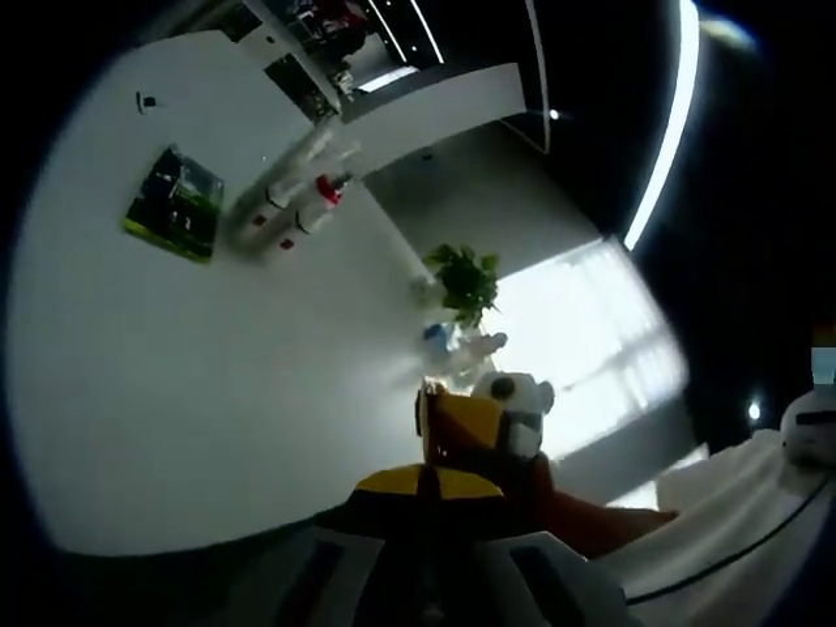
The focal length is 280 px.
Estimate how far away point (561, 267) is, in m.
2.412
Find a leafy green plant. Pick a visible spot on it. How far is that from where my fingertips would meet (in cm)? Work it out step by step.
Where the fingertips would meet: pixel (425, 447), depth ≈ 12.4 cm
Leafy green plant: pixel (468, 277), depth ≈ 112.1 cm
Ahead = object depth - fingertip depth = 112.1 - 12.4 = 99.7 cm
Right of the fingertips ≈ 15.8 cm
Down from the fingertips ≈ -31.4 cm
Total distance = √(ahead² + right² + down²) = √(99.7² + 15.8² + (-31.4)²) = 105.7 cm
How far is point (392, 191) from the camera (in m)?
3.036
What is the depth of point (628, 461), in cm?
193.0
